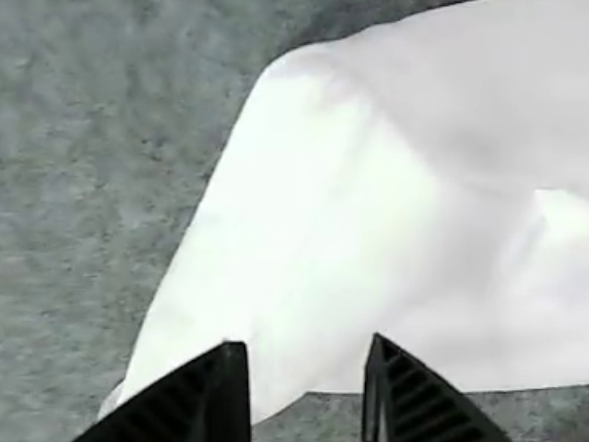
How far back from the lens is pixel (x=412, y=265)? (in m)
about 0.200 metres
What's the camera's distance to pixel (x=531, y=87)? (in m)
about 0.189 metres
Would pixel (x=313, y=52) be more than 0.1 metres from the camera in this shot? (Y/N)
Y
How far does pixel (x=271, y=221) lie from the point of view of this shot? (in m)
about 0.197 metres
